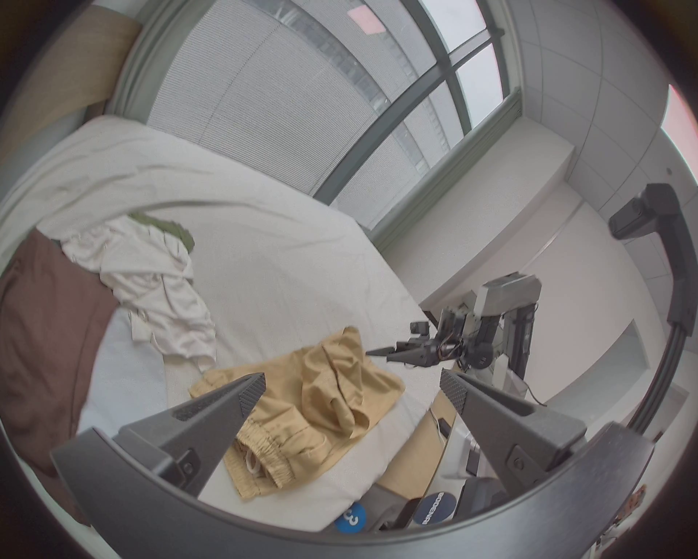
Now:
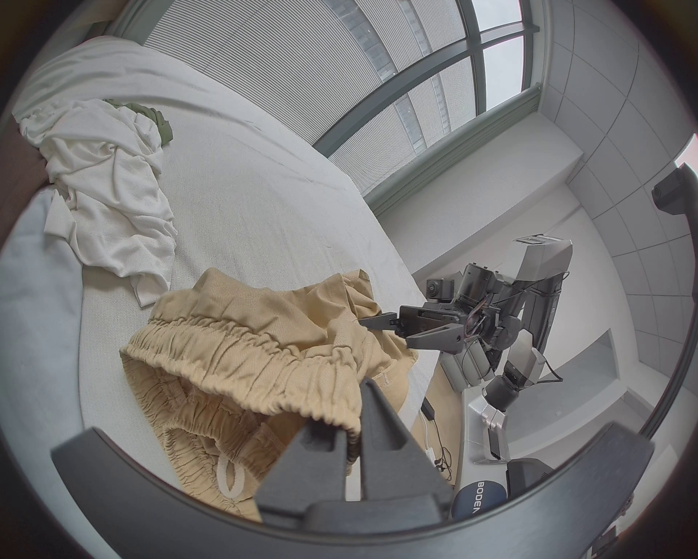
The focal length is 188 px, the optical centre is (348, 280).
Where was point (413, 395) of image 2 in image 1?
[403, 420]
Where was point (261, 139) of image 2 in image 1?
[264, 215]
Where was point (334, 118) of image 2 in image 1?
[330, 167]
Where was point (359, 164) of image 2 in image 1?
[360, 205]
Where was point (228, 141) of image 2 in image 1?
[237, 230]
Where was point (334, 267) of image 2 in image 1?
[330, 323]
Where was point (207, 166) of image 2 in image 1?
[225, 262]
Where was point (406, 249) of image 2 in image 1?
[417, 276]
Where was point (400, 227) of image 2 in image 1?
[408, 255]
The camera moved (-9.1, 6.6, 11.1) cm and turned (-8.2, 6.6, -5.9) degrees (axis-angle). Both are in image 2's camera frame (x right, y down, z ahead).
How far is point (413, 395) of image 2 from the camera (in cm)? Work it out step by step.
Same point in image 1: (403, 420)
Lens distortion: too large to triangulate
Depth by eye ≈ 39.3 cm
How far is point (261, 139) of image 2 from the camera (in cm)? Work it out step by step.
Same point in image 1: (264, 215)
Lens distortion: too large to triangulate
Depth by eye ≈ 47.9 cm
